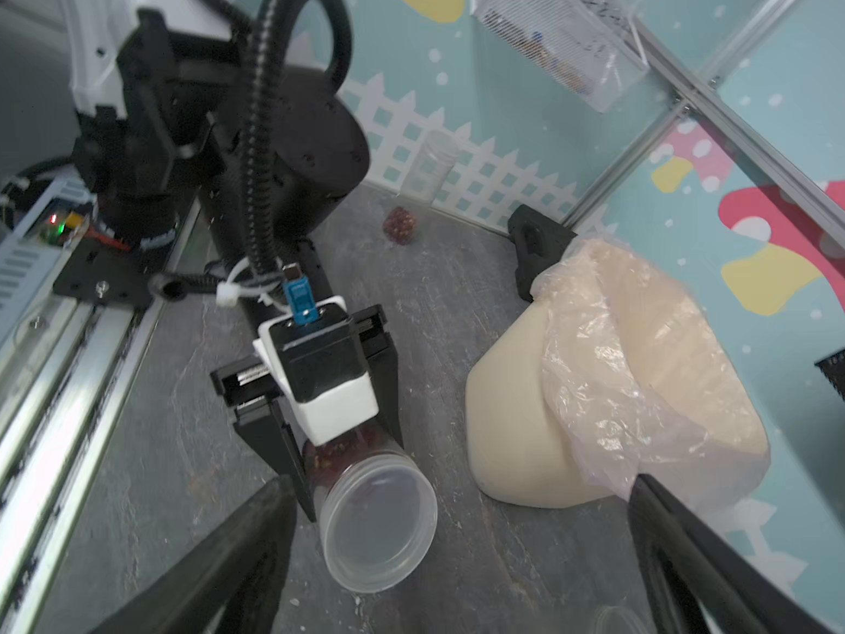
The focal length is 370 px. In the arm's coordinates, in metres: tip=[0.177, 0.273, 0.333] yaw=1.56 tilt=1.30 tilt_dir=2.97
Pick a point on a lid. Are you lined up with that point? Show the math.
Lid: at (379, 526)
Going straight down, the gripper lands at: (341, 579)
Gap right in the image ≈ 0.011 m
Gap up in the image ≈ 0.019 m
Image right, in the arm's axes = (cos(yaw), sin(yaw)) = (cos(1.56), sin(1.56)) = (0.011, 1.000)
Image up, in the arm's axes = (-sin(yaw), cos(yaw)) = (-1.000, 0.011)
Move = gap right · image right + gap up · image up = 0.011 · (0.011, 1.000) + 0.019 · (-1.000, 0.011) = (-0.019, 0.011) m
New position = tip + move = (0.177, 0.273) + (-0.019, 0.011) = (0.158, 0.284) m
Length of the move = √((-0.019)² + 0.011²) = 0.022 m
Lined up (within 0.02 m)? 0.022 ≥ 0.02, so no
